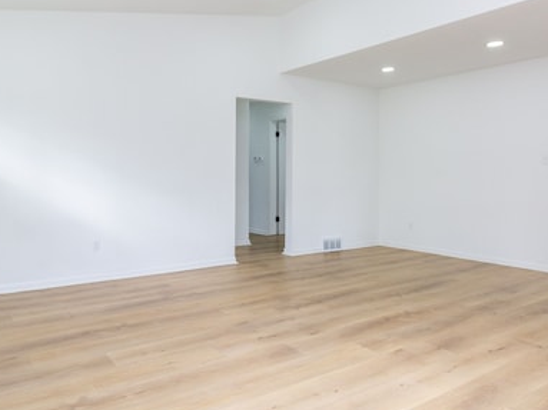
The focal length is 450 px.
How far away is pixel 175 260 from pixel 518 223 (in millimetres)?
4004

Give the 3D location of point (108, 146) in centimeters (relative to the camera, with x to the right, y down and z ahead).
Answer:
(-171, -60, 450)

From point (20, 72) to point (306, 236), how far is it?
3936 millimetres

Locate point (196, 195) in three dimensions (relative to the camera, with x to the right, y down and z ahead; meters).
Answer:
(-0.90, -0.12, 5.15)

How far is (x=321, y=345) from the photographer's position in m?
2.96

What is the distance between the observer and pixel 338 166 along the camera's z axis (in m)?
6.53

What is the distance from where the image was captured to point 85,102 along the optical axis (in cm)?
434

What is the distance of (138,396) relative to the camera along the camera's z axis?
7.25 ft

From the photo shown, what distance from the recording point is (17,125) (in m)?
3.99

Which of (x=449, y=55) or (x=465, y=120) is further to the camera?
(x=465, y=120)

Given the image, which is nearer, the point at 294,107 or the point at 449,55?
the point at 449,55

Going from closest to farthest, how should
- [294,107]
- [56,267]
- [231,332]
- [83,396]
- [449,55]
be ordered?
1. [83,396]
2. [231,332]
3. [56,267]
4. [449,55]
5. [294,107]

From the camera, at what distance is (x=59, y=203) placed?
4.25 meters

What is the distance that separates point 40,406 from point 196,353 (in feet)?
3.05

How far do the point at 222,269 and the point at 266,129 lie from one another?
3.51 m

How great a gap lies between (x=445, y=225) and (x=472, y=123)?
1365 mm

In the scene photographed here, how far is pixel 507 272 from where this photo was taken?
5278 mm

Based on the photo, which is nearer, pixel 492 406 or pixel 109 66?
pixel 492 406

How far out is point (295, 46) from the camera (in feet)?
17.9

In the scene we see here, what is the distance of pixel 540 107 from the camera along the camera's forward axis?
5.37m

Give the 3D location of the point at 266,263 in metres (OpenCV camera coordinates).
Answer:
(-0.10, 0.70, 5.55)

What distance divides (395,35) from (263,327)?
115 inches

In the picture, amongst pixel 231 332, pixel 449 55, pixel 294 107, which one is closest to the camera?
pixel 231 332
